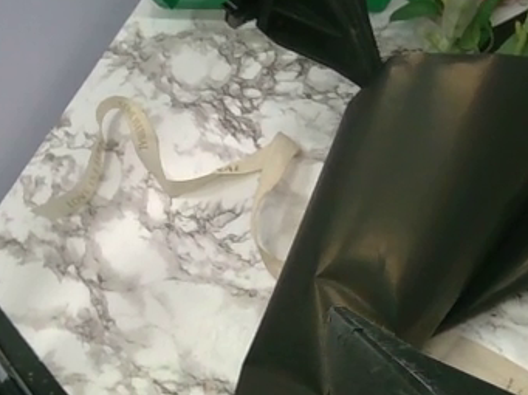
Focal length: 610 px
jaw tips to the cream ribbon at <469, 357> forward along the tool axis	0.094m
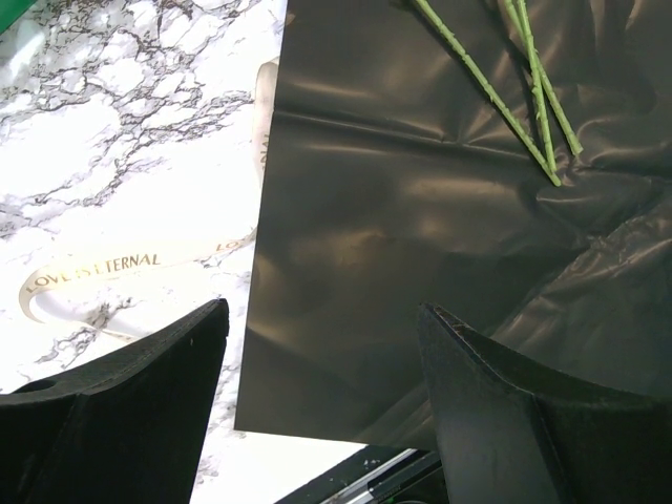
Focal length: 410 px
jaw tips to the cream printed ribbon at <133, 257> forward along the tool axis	0.128m
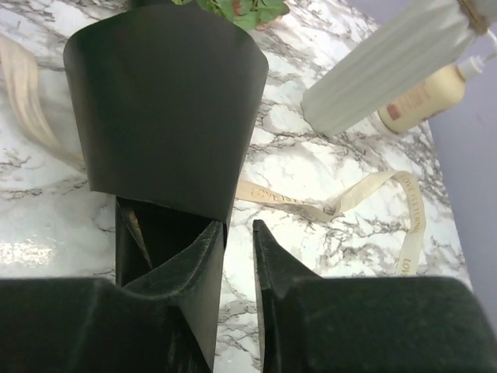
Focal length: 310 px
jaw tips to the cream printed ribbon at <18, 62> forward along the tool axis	0.181m
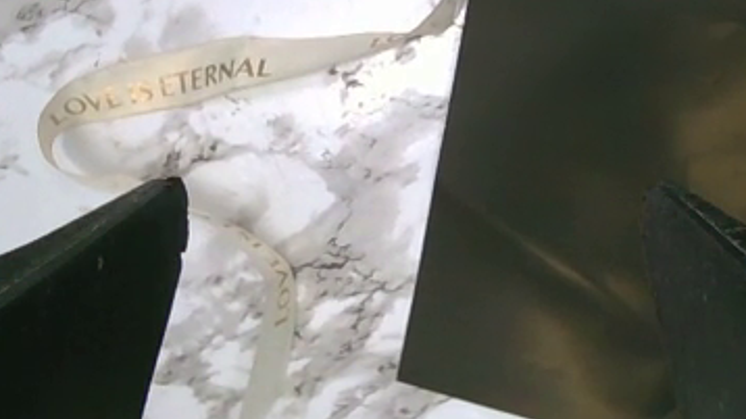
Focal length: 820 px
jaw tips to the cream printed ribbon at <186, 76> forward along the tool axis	0.160m
